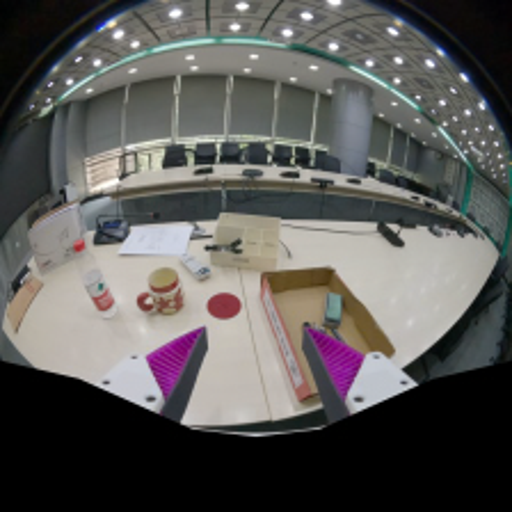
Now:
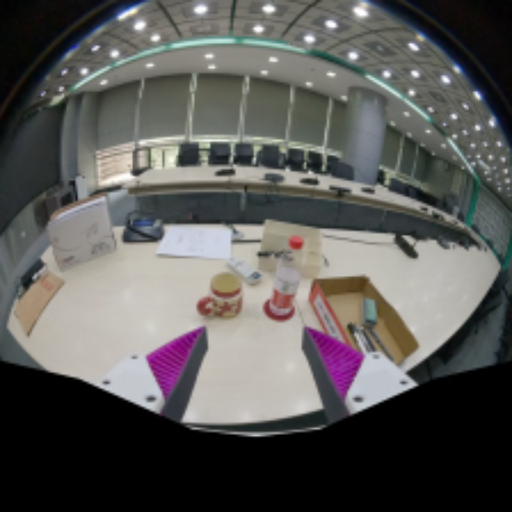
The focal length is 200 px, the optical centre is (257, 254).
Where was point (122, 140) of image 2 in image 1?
[110, 146]
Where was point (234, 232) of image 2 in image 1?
[195, 228]
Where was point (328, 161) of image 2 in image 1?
[316, 156]
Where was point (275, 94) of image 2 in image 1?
[260, 92]
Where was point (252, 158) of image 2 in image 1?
[240, 157]
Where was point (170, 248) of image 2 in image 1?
[131, 247]
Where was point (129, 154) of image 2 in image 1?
[116, 159]
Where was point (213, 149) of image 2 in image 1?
[199, 150]
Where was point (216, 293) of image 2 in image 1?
[152, 289]
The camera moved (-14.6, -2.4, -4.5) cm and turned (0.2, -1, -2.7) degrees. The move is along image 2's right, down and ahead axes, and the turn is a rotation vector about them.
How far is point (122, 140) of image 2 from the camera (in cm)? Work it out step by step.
Same point in image 1: (110, 146)
Lens distortion: too large to triangulate
Depth ≈ 350.0 cm
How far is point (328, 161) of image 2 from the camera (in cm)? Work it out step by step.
Same point in image 1: (316, 156)
Lens distortion: too large to triangulate
Depth ≈ 528.0 cm
